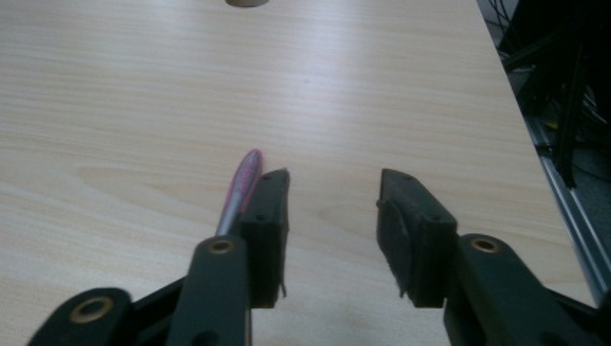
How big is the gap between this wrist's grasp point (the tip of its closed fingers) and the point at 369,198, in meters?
0.064

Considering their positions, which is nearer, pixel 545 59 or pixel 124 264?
pixel 124 264

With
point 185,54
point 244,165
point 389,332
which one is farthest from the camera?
point 185,54

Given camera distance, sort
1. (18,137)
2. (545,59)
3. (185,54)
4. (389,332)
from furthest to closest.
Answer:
(545,59) > (185,54) > (18,137) > (389,332)

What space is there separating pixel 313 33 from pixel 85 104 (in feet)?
0.646

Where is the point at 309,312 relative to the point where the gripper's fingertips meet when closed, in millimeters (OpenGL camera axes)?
(-7, -53, -21)

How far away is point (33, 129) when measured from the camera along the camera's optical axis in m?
0.208

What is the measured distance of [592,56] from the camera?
934 mm

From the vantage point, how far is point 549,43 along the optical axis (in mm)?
971

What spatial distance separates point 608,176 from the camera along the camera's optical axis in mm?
1069

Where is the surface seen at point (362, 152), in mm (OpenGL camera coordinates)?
(35, 13, -193)

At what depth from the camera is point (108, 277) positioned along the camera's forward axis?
0.143m

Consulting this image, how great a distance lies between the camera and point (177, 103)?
225 millimetres

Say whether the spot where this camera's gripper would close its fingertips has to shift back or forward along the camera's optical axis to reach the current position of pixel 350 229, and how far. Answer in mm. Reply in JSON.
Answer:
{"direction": "forward", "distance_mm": 46}

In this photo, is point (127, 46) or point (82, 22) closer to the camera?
point (127, 46)

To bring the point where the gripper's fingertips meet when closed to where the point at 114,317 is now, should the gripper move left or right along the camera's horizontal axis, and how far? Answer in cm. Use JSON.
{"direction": "left", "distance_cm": 4.1}

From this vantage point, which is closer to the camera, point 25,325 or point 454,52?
point 25,325

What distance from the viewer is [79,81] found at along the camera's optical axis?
243 millimetres

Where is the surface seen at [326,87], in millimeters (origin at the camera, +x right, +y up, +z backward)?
(16, 65, -238)

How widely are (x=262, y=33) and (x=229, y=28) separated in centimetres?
3.5

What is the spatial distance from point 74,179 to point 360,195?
0.540 ft

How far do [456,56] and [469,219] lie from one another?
167 millimetres

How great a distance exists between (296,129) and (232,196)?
0.220 ft

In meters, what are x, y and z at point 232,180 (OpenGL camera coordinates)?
(-0.041, -0.005, -0.177)

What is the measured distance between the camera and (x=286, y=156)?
0.191 meters

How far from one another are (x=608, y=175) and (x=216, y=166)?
4.628ft

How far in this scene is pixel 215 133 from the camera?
20.5 cm
